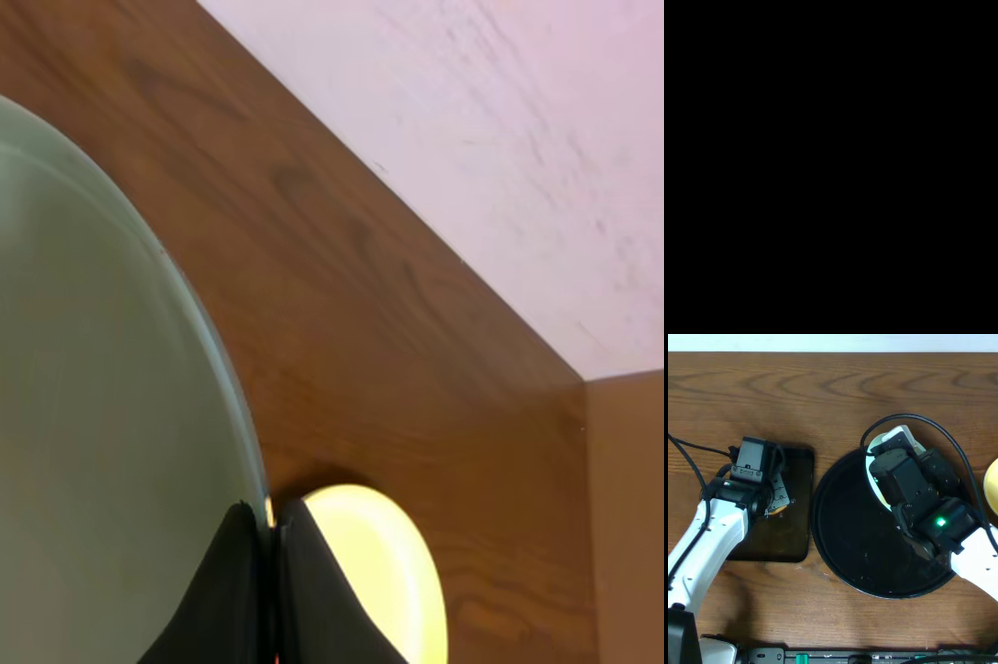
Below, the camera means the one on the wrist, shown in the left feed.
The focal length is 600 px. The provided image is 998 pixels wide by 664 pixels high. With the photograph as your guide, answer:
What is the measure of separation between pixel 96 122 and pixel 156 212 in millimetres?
65

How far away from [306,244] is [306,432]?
0.15 meters

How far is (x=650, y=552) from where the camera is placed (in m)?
0.71

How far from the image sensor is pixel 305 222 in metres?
0.48

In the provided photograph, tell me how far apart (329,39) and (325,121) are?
83 mm

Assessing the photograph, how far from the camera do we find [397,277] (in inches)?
22.39

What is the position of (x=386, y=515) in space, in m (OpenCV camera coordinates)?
(0.037, 0.129, 0.431)

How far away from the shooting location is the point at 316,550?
0.08 metres

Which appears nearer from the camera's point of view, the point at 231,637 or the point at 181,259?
the point at 231,637

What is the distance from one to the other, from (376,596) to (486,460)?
0.22m

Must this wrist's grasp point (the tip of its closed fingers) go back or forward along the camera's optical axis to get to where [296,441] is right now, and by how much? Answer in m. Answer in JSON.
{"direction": "forward", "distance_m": 0.320}

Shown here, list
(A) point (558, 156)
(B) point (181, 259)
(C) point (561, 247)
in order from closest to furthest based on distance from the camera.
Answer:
(B) point (181, 259)
(A) point (558, 156)
(C) point (561, 247)

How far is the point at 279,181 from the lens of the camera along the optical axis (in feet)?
1.55

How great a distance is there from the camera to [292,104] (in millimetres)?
510

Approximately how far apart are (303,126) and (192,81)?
0.12 m

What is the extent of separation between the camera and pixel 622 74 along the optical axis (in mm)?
461

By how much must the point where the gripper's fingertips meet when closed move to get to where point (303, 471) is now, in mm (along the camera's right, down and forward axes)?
(-8, 61, 319)

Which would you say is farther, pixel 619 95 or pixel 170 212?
pixel 619 95

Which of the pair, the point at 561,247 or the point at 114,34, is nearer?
the point at 114,34

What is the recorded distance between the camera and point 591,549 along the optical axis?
0.74 metres

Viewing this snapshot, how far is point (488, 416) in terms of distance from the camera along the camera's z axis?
2.070ft

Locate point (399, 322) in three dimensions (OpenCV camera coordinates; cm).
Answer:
(5.8, -0.9, 55.2)

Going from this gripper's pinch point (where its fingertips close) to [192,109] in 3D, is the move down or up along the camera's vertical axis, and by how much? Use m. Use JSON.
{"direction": "up", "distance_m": 0.193}

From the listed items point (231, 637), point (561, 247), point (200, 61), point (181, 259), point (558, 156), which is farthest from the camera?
point (561, 247)

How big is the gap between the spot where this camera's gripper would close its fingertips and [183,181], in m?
0.34

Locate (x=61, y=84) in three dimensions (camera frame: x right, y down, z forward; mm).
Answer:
(-161, -149, 338)

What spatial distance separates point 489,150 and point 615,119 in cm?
9.4
